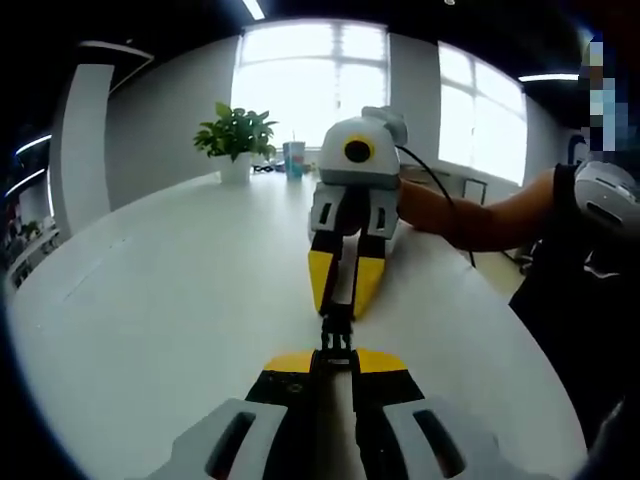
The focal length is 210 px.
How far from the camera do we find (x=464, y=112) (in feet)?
5.721

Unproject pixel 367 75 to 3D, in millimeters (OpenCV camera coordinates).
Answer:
(412, -1935, 1697)

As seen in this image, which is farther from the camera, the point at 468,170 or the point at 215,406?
the point at 468,170

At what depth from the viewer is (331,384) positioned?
10.9 centimetres

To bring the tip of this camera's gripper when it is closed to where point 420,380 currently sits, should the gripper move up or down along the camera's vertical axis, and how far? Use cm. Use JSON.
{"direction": "down", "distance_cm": 3.2}

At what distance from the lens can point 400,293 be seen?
0.631 ft

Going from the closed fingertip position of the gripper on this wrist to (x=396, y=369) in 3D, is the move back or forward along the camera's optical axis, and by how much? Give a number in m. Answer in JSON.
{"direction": "back", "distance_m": 0.044}

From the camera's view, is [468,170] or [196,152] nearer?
[196,152]

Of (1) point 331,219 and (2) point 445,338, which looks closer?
(2) point 445,338

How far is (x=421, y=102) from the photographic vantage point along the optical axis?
174.6 centimetres

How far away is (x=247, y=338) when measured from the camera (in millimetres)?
138

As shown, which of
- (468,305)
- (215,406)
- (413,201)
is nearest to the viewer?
(215,406)

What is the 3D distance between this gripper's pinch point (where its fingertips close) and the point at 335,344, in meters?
0.015

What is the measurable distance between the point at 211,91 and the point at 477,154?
3232 millimetres

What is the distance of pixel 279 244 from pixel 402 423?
0.259 m

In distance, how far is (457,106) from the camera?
1718 millimetres

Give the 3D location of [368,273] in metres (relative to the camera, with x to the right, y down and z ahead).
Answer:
(0.030, 0.017, 0.164)

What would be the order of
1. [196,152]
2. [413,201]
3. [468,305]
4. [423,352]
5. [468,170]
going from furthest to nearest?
[468,170] → [196,152] → [413,201] → [468,305] → [423,352]

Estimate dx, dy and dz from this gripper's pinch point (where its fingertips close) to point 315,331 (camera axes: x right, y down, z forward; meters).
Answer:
(-0.008, 0.008, 0.025)

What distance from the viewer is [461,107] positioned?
171.7cm

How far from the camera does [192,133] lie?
1.723 m

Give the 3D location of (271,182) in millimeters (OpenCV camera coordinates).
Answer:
(-233, -277, 793)

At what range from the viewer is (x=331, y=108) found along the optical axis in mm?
1892

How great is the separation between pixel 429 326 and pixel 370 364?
9.1cm

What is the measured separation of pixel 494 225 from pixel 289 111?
2.291m

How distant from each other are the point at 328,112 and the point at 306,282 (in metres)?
2.286

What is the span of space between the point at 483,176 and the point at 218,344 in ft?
9.843
